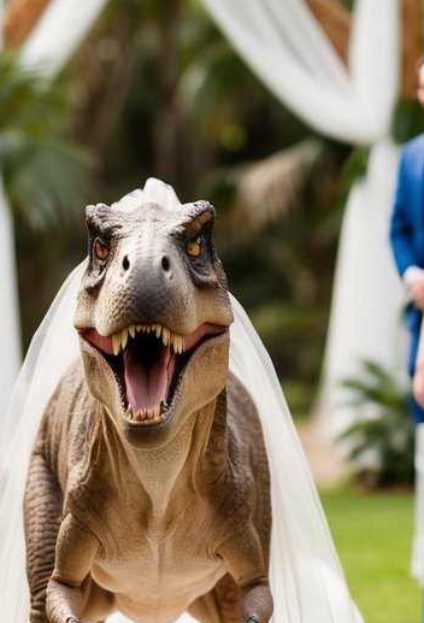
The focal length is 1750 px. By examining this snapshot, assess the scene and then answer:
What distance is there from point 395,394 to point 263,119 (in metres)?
11.8

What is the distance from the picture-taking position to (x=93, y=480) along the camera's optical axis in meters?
4.33

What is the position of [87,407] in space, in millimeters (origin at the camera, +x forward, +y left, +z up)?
(4402, 315, -243)

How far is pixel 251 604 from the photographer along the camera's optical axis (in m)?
4.41

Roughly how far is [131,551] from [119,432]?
0.51 meters

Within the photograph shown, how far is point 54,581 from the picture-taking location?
4.45 metres

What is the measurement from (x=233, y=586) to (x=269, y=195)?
16.1 m

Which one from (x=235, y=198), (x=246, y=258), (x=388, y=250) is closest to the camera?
(x=388, y=250)

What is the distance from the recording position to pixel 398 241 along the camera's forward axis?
8678 mm

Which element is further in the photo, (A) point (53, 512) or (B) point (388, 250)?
(B) point (388, 250)

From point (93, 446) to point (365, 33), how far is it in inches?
387

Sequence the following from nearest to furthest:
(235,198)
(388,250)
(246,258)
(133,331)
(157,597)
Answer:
(133,331) < (157,597) < (388,250) < (235,198) < (246,258)

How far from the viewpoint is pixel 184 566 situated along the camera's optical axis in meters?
4.38

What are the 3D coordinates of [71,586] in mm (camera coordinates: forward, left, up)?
(4462, 361, -707)

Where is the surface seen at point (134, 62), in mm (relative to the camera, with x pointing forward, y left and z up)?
(24998, 1105, 3518)

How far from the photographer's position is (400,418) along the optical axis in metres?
13.7

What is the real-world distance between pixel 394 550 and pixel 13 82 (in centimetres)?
473

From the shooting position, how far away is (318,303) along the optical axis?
79.7 feet

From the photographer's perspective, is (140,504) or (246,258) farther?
(246,258)

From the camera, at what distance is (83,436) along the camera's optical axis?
439 cm

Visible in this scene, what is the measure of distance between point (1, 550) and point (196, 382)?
4.80 feet

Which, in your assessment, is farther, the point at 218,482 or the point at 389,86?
the point at 389,86

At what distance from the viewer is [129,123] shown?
2547 centimetres
